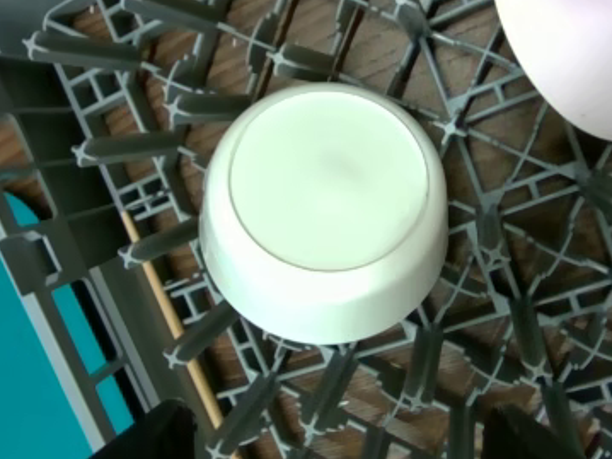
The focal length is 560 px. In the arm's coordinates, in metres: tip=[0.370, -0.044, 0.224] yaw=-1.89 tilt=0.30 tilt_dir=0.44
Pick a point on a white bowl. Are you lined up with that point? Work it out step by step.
White bowl: pixel (324, 212)
Where the gripper would land: (405, 252)
Error right in the picture ≈ -0.032 m
Error up in the picture ≈ 0.015 m
Picture right, in the arm's axes = (cos(yaw), sin(yaw)) = (cos(-1.89), sin(-1.89)) = (-0.314, -0.949)
Picture up, in the arm's axes = (-sin(yaw), cos(yaw)) = (0.949, -0.314)
Move = error right * picture right + error up * picture up = -0.032 * (-0.314, -0.949) + 0.015 * (0.949, -0.314) = (0.024, 0.026) m
Target = tip + move = (0.370, -0.044) + (0.024, 0.026) = (0.394, -0.018) m
Distance to move = sqrt(0.024^2 + 0.026^2) = 0.035 m
Lined up (within 0.02 m)? 0.035 >= 0.02, so no
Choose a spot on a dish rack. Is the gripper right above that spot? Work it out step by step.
Dish rack: pixel (77, 57)
Where the gripper would land: (405, 252)
Error right in the picture ≈ -0.168 m
Error up in the picture ≈ 0.078 m
Picture right, in the arm's axes = (cos(yaw), sin(yaw)) = (cos(-1.89), sin(-1.89)) = (-0.314, -0.949)
Picture up, in the arm's axes = (-sin(yaw), cos(yaw)) = (0.949, -0.314)
Move = error right * picture right + error up * picture up = -0.168 * (-0.314, -0.949) + 0.078 * (0.949, -0.314) = (0.127, 0.135) m
Target = tip + move = (0.370, -0.044) + (0.127, 0.135) = (0.497, 0.091) m
Distance to move = sqrt(0.127^2 + 0.135^2) = 0.185 m
Lined up (within 0.02 m)? 0.185 >= 0.02, so no
